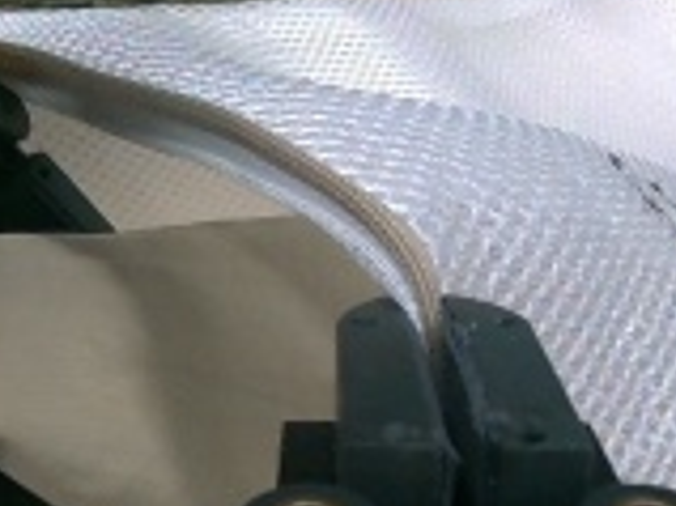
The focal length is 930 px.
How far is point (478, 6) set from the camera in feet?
1.288

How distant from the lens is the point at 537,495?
76 millimetres

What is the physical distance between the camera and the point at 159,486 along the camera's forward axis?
13.3 cm

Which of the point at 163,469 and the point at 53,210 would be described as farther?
the point at 53,210

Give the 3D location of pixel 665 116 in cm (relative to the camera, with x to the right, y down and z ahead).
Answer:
(13.2, -5.5, 37.6)

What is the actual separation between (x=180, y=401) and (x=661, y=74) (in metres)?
0.316

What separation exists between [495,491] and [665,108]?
33.7 cm

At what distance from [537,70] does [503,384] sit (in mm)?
309

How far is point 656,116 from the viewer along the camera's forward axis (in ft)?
1.232

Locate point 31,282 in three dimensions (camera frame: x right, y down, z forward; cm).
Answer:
(-4.8, 0.5, 14.6)

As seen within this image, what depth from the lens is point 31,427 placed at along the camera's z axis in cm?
12.8

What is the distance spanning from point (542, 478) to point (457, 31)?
0.323 meters

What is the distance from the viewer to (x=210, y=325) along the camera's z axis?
0.499 feet

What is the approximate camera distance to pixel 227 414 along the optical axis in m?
0.145

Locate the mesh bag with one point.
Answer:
(380, 240)

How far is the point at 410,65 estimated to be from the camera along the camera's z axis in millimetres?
356
